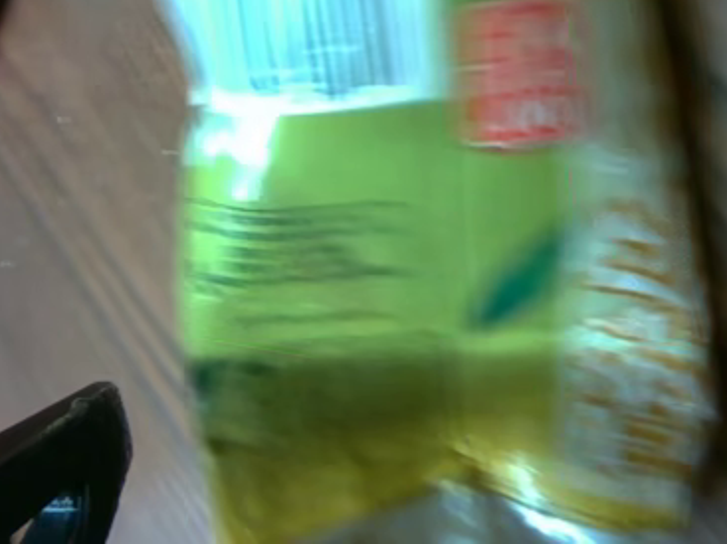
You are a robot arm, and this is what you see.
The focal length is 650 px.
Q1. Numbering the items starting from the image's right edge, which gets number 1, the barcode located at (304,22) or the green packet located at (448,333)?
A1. The green packet.

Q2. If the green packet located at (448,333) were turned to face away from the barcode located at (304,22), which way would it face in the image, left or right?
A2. Right.

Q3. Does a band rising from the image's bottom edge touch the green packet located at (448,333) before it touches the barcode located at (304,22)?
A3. Yes.

